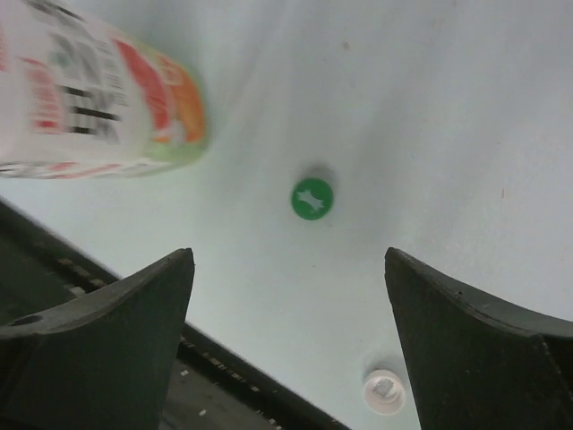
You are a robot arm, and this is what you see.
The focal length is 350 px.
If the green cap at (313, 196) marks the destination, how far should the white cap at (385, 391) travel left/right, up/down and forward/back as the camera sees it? 6 cm to the left, 15 cm up, 2 cm back
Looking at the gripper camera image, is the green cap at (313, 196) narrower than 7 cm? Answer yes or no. yes
